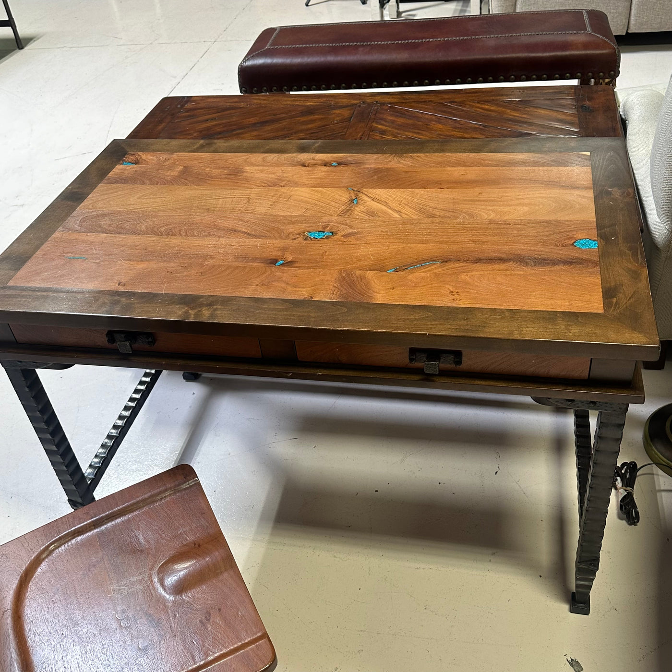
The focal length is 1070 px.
- What's the physical length of the leather bench?
- 4.1 ft
